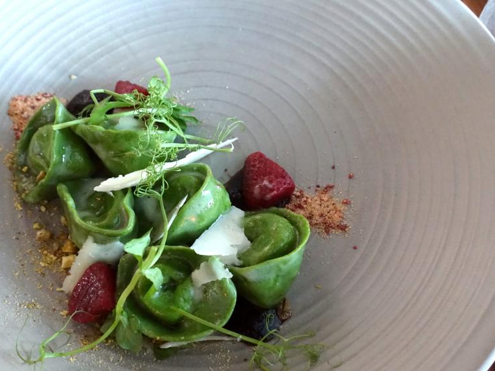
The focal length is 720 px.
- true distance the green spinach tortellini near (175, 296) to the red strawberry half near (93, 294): 0.030m
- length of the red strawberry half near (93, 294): 0.023m
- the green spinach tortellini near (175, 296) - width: 0.041m
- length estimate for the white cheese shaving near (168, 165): 0.055m
